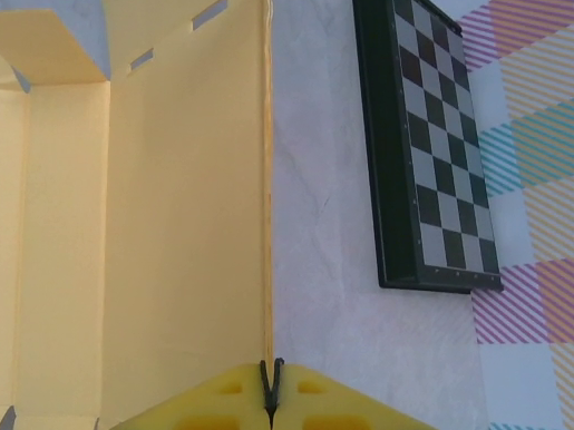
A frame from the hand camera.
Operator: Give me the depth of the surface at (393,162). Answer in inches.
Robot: 17.4 in
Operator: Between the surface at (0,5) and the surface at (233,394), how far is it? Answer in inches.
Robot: 10.9 in
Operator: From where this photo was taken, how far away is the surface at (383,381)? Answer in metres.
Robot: 0.400 m
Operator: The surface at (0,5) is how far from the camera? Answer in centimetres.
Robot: 24.7 cm
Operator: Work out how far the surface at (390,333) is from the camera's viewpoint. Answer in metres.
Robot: 0.423 m
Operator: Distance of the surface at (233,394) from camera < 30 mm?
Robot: No
